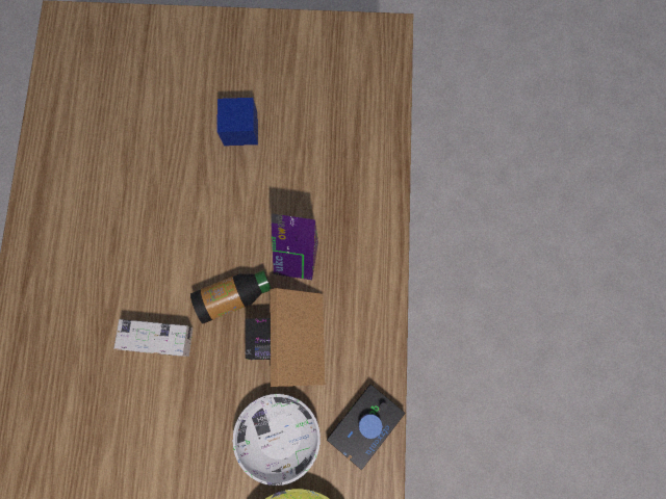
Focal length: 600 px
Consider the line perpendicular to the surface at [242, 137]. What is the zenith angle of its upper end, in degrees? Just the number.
90
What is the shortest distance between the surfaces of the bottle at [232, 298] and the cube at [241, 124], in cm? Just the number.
19.5
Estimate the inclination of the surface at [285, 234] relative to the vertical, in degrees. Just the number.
25
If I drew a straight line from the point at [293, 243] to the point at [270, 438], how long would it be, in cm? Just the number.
26.2
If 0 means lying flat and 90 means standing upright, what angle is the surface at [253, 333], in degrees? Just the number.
0
